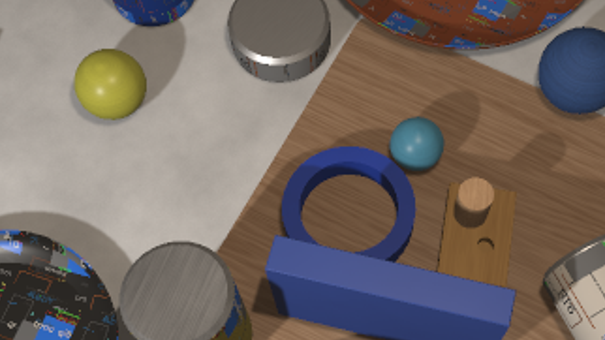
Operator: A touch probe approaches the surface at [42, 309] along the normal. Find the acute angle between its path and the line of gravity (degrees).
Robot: 0 degrees
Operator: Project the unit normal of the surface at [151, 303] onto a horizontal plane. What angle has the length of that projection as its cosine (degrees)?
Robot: 90 degrees
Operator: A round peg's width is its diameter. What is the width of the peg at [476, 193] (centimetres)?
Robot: 2.6 centimetres
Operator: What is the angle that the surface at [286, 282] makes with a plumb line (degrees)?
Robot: 1 degree
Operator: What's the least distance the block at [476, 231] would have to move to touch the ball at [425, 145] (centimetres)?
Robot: 2.0 centimetres
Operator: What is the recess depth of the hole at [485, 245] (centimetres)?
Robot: 0.8 centimetres
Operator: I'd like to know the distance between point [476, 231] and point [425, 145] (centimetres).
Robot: 7.7 centimetres
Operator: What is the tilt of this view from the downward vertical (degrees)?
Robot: 26 degrees
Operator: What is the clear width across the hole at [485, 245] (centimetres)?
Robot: 1.2 centimetres
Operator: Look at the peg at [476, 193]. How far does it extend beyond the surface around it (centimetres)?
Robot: 3.6 centimetres
